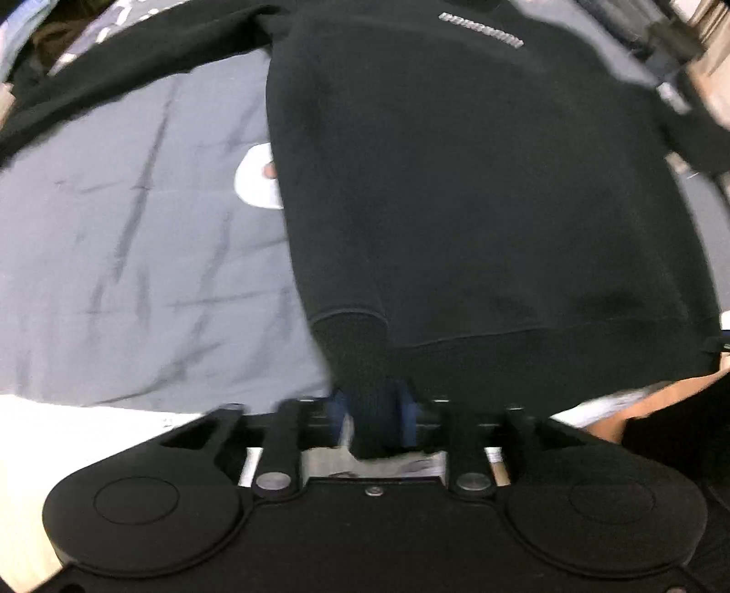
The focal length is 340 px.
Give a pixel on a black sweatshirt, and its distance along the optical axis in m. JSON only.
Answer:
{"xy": [456, 182], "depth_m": 0.207}

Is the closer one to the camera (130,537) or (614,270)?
(130,537)

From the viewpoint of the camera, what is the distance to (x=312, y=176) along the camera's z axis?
0.183 metres

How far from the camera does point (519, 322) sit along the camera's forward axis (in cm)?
19.1

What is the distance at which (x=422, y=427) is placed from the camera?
0.100m

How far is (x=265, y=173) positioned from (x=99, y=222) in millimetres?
145

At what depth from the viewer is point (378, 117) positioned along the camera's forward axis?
20.7 cm

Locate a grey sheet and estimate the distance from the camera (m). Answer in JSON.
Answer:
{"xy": [136, 251], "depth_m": 0.201}

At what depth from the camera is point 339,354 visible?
0.153 m

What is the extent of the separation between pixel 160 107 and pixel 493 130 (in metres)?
0.301

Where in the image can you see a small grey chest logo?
(481,30)

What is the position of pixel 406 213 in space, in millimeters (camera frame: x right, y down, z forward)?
(19, -51, 196)

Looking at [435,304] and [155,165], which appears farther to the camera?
[155,165]

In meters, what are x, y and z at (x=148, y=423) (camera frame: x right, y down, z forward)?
(-0.144, 0.079, 0.172)

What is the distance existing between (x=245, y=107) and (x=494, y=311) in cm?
26.4

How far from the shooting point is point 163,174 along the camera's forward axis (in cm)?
22.1

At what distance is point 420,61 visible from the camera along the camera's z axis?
0.228m

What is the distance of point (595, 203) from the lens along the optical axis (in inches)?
9.24

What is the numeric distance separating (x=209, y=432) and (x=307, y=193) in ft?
0.446

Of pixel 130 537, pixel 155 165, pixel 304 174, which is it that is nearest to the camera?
pixel 130 537
